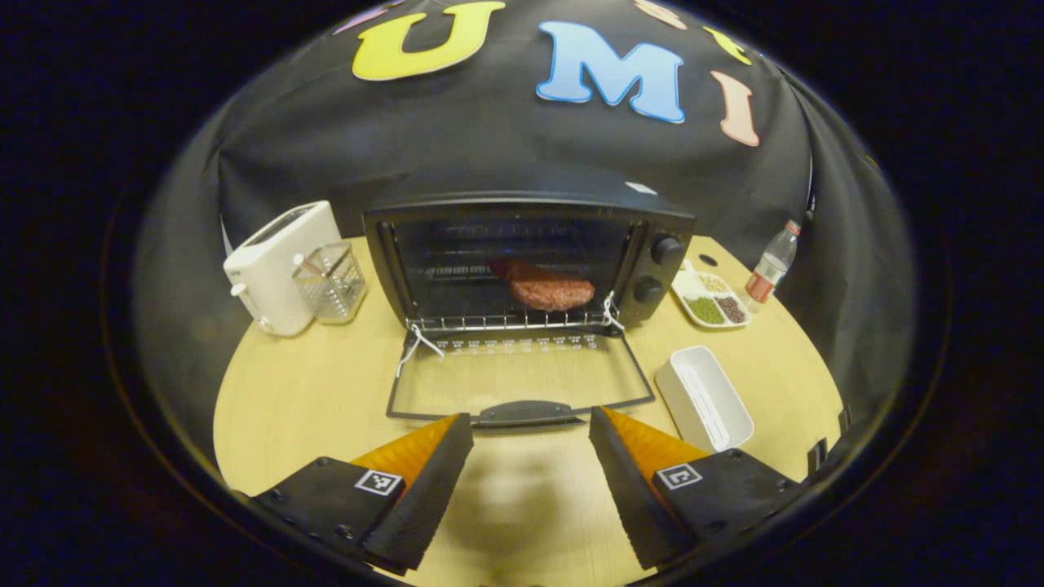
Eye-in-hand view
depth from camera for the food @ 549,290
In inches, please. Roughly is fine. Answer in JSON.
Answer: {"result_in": 12}
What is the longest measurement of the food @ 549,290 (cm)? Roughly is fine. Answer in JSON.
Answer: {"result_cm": 12}
